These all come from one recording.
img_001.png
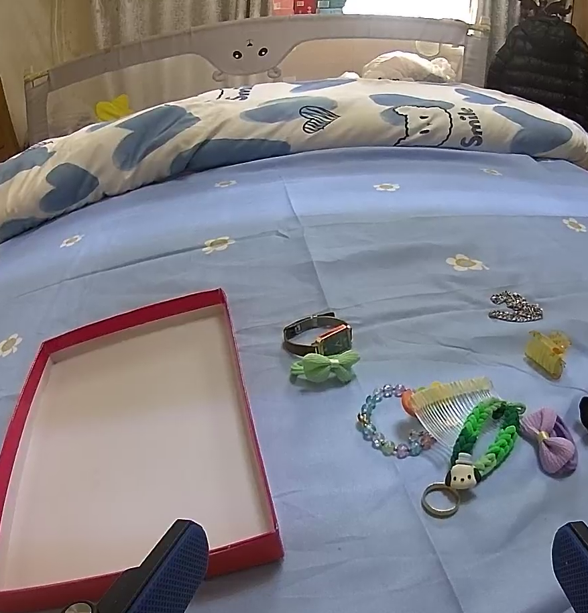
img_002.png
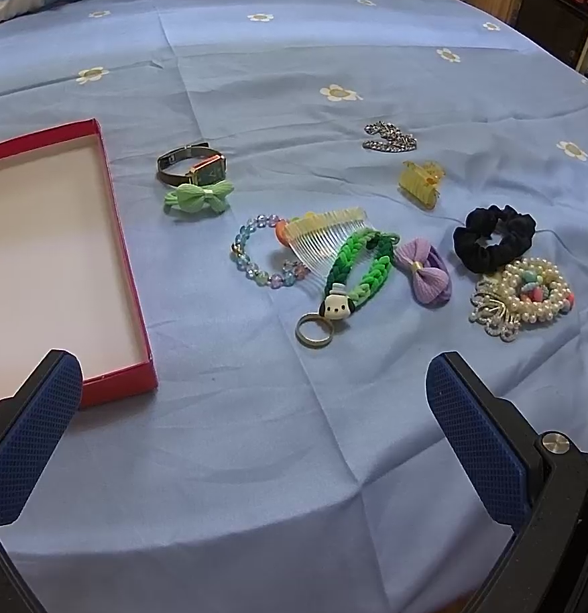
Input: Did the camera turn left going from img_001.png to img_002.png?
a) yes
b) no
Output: b
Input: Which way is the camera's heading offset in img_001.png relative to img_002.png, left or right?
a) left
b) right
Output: a
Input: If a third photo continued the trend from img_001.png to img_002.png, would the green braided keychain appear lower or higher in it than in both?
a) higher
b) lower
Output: a
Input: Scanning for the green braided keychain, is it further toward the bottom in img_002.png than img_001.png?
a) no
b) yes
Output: a
